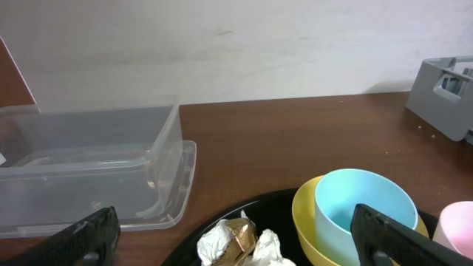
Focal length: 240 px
Determine the left-right offset of the bowl @ (304, 196) from the fingertips. Roughly is fine.
=> Right: 7 centimeters.
How big is the gap between the gripper tips and the light blue cup? Roughly is fine.
=> 18 centimeters.
In the direction the fingers point, how far is the bowl @ (304, 196) ahead of the jaws? Roughly is fine.
=> 14 centimeters.
